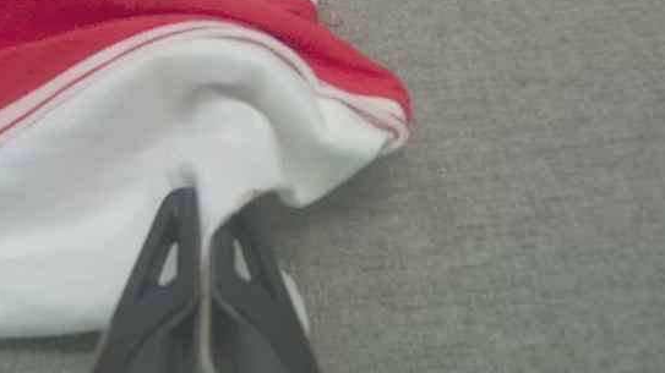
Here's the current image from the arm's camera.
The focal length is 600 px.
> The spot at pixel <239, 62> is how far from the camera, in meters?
Estimated at 0.119m.
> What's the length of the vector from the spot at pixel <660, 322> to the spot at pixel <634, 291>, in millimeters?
Close to 7mm.
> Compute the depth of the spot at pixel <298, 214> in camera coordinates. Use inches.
Roughly 5.4in from the viewpoint.
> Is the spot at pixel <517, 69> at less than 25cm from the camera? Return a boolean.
true
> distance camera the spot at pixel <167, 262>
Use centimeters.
About 8.6cm from the camera.
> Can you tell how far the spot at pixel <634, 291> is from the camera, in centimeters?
About 13.6cm.
